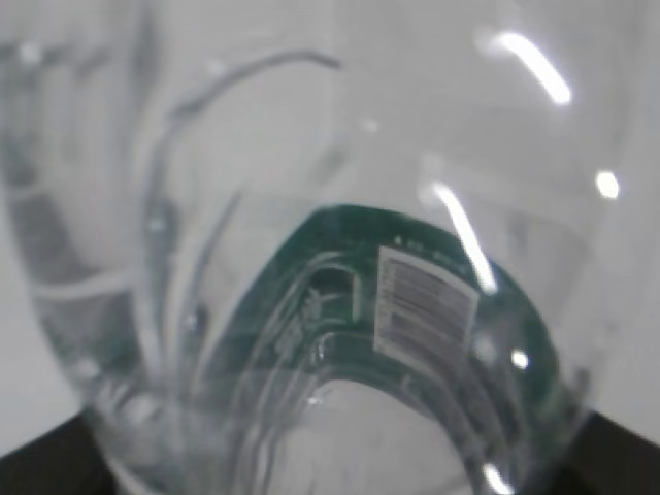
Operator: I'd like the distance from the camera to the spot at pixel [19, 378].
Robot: about 0.329 m
